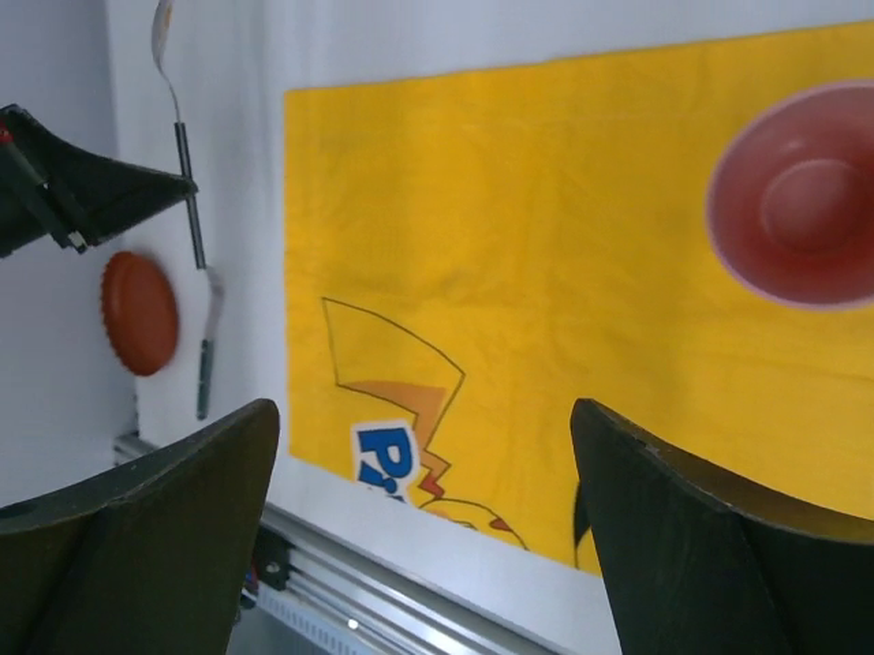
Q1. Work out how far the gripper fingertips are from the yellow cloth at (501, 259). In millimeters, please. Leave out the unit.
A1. 289

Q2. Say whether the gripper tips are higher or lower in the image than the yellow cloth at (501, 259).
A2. lower

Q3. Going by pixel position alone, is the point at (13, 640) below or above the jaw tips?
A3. below

